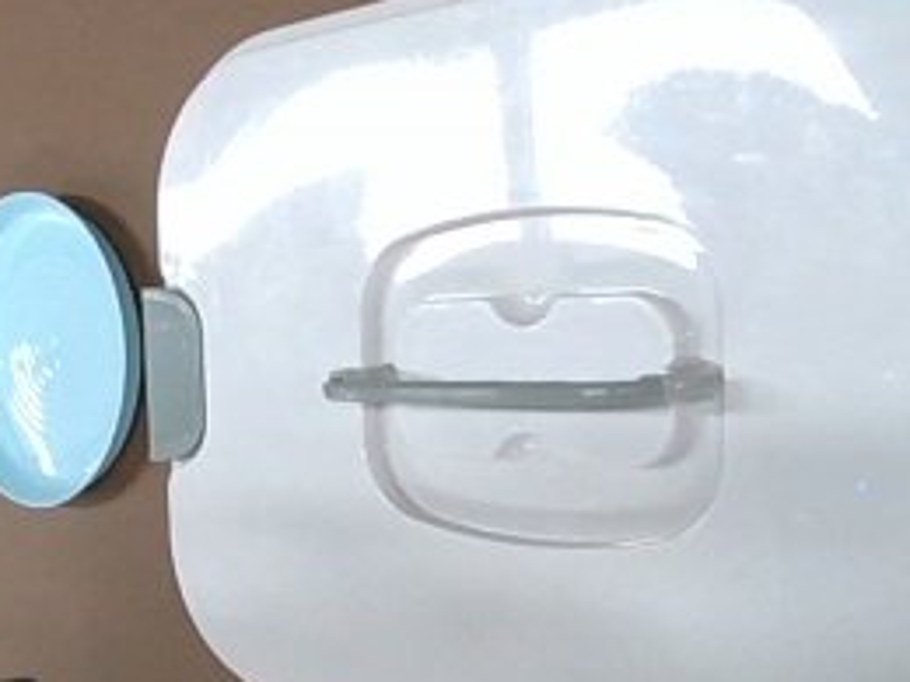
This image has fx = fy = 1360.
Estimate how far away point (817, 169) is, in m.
0.335
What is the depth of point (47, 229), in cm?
77.3
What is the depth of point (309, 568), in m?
0.464
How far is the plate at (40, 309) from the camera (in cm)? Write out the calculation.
True size: about 18.3 cm
Edges: (40, 194), (40, 505)
Size in pixels = 505 - 194 = 311 px
Depth = focal length * true size / size in pixels = 1360 * 18.3 / 311 = 80.0 cm
